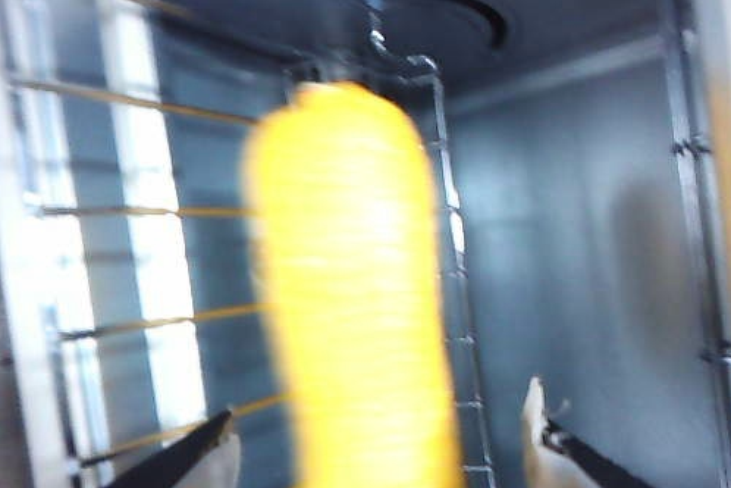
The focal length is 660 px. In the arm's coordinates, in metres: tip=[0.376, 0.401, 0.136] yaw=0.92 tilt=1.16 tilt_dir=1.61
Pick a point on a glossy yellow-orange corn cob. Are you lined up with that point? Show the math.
Glossy yellow-orange corn cob: pixel (353, 349)
Going straight down, the gripper lands at: (385, 428)
Offset right in the image ≈ -0.001 m
Offset up in the image ≈ 0.017 m
Image right, in the arm's axes = (cos(yaw), sin(yaw)) = (cos(0.92), sin(0.92)) = (0.606, 0.796)
Image up, in the arm's axes = (-sin(yaw), cos(yaw)) = (-0.796, 0.606)
Move = offset right × image right + offset up × image up = -0.001 × (0.606, 0.796) + 0.017 × (-0.796, 0.606) = (-0.014, 0.010) m
Target = tip + move = (0.376, 0.401) + (-0.014, 0.010) = (0.362, 0.411) m
Length of the move = √((-0.014)² + 0.010²) = 0.017 m
Lined up (within 0.02 m)? 0.017 < 0.02, so yes
